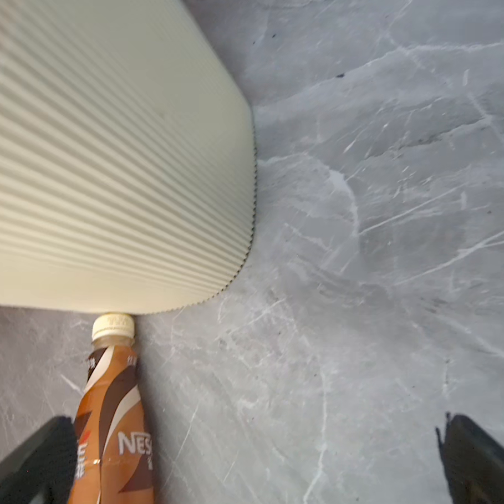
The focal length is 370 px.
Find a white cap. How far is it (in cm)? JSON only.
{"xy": [112, 325], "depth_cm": 29.9}
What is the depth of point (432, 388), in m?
0.206
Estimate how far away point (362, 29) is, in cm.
30.6
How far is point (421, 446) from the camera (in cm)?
20.0
